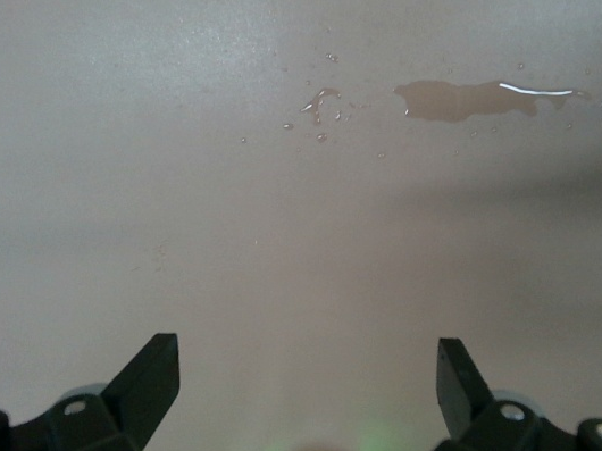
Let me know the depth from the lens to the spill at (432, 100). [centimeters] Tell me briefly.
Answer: The camera is 52.6 cm from the spill at (432, 100).
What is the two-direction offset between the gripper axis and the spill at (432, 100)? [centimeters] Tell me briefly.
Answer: 12.4 cm to the right and 14.4 cm up.
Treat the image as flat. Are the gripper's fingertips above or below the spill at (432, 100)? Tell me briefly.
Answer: In the image, the gripper's fingertips are below the spill at (432, 100).
